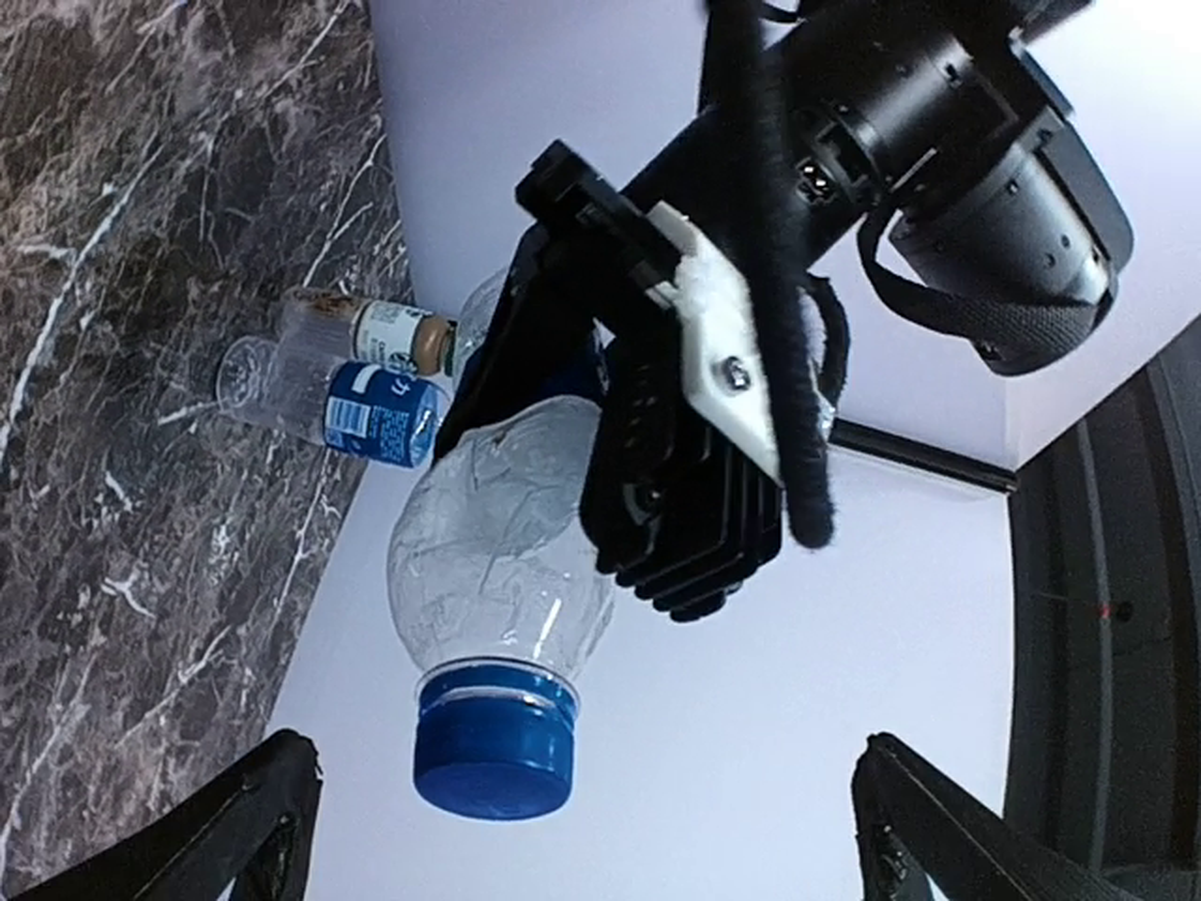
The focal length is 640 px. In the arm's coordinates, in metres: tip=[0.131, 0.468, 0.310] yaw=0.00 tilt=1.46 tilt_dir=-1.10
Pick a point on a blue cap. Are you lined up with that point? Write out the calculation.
Blue cap: at (494, 751)
Where the gripper would land, going straight down: (517, 762)
Gap right in the picture: about 0.000 m
Gap up in the picture: about -0.003 m
Picture right, in the arm's axes = (cos(yaw), sin(yaw)) = (cos(0.00), sin(0.00)) = (1.000, 0.000)
Picture up, in the arm's axes = (-sin(yaw), cos(yaw)) = (0.000, 1.000)
Move = gap right * picture right + gap up * picture up = 0.000 * (1.000, 0.000) + (-0.003) * (0.000, 1.000) = (0.000, -0.003) m
Goal = tip + move = (0.131, 0.468) + (0.000, -0.003) = (0.131, 0.465) m
Distance to move = sqrt(0.000^2 + (-0.003)^2) = 0.003 m
Lined up (within 0.02 m)? 0.003 < 0.02, so yes
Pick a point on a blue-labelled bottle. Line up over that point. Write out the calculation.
Blue-labelled bottle: at (368, 412)
Where the gripper would land, going straight down: (517, 762)
Gap right in the picture: about 0.053 m, after correcting for the viewing angle (in raw pixels, the point is left of the landing spot)
Gap up in the picture: about -0.309 m, after correcting for the viewing angle (in raw pixels, the point is above the landing spot)
Picture right, in the arm's axes = (cos(yaw), sin(yaw)) = (cos(0.00), sin(0.00)) = (1.000, 0.000)
Picture up, in the arm's axes = (-sin(yaw), cos(yaw)) = (0.000, 1.000)
Move = gap right * picture right + gap up * picture up = 0.053 * (1.000, 0.000) + (-0.309) * (0.000, 1.000) = (0.053, -0.309) m
Goal = tip + move = (0.131, 0.468) + (0.053, -0.309) = (0.184, 0.159) m
Distance to move = sqrt(0.053^2 + (-0.309)^2) = 0.314 m
Lined up before moving (within 0.02 m)? 0.314 >= 0.02, so no
